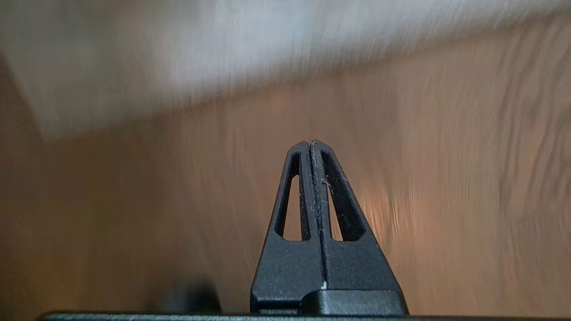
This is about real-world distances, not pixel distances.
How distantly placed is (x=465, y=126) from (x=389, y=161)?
111 mm

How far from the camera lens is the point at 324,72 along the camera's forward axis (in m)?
0.408

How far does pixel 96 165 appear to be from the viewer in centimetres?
53.9

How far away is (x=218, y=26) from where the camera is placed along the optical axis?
1.336 ft

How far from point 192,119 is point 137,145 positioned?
0.400 ft

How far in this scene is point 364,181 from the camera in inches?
17.69

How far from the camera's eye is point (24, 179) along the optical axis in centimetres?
58.3

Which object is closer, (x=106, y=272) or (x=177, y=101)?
(x=177, y=101)

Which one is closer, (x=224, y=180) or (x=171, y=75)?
(x=171, y=75)

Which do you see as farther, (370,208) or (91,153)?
(91,153)

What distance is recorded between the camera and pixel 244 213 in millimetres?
513

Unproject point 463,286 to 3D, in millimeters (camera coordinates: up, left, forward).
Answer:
(-204, -292, 469)

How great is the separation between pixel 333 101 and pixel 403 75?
0.100 metres

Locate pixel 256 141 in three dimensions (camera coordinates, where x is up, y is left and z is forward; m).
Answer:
(0.033, 0.048, 0.464)

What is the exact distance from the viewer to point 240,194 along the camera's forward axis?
50.2 cm

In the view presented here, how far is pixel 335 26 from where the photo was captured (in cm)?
38.0

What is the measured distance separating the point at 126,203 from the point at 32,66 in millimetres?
279

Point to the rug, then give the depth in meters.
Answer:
[200,54], 0.425 meters
